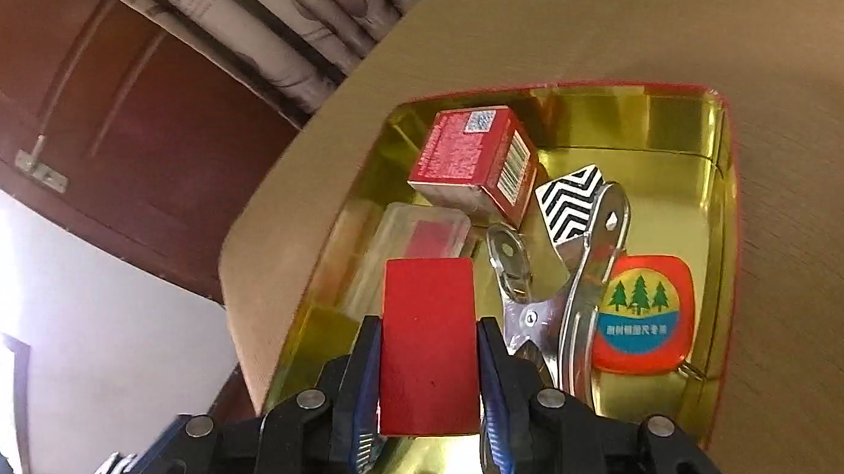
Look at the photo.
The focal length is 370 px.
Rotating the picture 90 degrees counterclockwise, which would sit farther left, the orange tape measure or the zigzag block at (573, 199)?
The zigzag block.
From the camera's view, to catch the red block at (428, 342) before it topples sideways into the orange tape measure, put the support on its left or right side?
Right.
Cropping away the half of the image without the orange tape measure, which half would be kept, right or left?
Right.
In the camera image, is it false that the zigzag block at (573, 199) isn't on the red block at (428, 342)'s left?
No.
